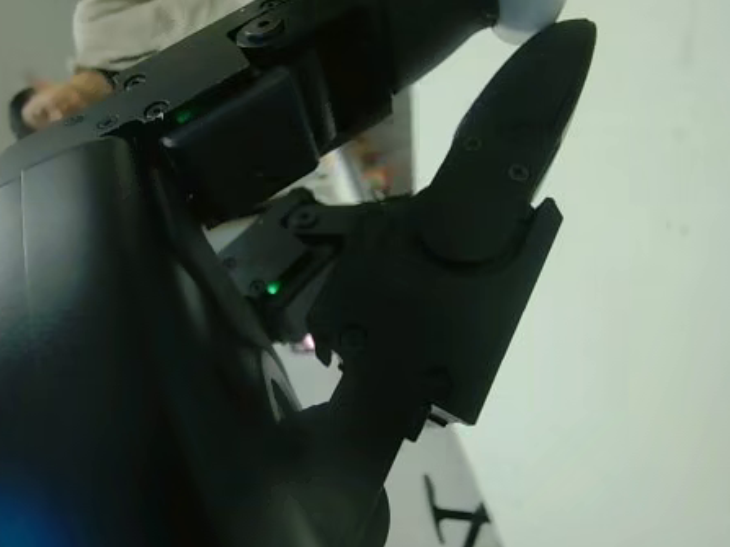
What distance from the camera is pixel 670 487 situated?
27.4cm

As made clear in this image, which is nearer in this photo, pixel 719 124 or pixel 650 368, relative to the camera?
pixel 719 124

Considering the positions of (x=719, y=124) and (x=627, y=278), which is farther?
(x=627, y=278)

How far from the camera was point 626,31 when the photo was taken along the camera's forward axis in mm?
233

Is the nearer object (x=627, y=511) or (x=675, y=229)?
(x=675, y=229)

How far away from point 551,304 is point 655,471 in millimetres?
119

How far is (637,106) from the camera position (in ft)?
0.778

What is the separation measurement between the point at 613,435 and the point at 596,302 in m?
0.083

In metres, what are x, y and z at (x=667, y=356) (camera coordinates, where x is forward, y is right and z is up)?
(0.256, 0.145, -0.040)

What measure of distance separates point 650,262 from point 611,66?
0.314 ft

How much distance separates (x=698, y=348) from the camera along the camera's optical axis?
0.234 m

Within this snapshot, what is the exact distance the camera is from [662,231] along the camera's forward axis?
240 mm

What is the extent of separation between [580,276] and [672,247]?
0.270 ft

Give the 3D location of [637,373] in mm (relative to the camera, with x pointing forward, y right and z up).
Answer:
(282, 145, -53)

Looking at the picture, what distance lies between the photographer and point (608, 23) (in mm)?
243

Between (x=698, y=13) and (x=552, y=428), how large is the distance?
305 mm

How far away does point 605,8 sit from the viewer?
24.3 cm

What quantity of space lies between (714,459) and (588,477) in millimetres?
138

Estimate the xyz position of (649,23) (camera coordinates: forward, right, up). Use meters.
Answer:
(0.219, 0.119, 0.106)

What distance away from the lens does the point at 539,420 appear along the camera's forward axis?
430 mm

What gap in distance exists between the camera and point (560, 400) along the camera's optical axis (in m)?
0.381
